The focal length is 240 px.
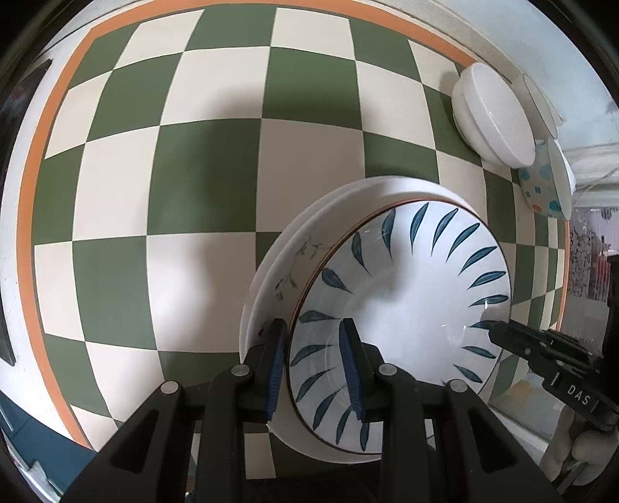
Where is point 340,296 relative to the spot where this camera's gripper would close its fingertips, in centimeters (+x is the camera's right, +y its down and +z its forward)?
(1.7, -1.5, 0.7)

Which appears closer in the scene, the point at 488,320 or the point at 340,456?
the point at 340,456

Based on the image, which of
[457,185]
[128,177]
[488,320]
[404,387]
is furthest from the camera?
[457,185]

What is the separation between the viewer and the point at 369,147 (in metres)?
0.161

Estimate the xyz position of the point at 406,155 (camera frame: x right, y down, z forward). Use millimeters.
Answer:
(78, -87, 170)

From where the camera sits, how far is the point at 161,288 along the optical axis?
13.4 centimetres

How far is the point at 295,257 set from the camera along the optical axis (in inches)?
4.36

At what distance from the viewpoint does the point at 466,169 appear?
188 millimetres

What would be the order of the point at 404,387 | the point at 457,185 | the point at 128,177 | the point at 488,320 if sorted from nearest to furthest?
1. the point at 404,387
2. the point at 128,177
3. the point at 488,320
4. the point at 457,185

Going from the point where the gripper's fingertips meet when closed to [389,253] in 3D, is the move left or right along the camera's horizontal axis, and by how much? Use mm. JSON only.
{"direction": "right", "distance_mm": 49}

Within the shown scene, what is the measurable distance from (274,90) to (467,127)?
0.573ft

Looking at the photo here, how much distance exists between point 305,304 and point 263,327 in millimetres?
25

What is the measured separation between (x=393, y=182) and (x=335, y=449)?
0.172m

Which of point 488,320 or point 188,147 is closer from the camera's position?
point 188,147

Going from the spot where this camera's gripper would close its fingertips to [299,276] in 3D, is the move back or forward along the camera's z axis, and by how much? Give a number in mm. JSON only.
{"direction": "back", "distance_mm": 19}

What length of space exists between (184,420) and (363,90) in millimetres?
236

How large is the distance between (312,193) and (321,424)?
0.149 metres

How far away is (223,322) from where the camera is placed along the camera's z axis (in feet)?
0.480

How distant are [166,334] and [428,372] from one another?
20.3cm

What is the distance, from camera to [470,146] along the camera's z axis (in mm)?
185

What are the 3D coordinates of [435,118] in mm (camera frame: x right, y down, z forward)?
(120, -139, 176)

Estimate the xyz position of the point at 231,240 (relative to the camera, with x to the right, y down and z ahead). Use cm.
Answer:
(-5.0, -1.4, 14.4)

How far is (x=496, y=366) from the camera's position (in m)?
0.228

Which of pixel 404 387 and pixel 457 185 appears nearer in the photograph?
pixel 404 387

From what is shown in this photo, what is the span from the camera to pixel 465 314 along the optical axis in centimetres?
16.1

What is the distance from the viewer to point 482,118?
13.6 centimetres

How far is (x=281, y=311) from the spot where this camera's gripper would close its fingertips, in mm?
26
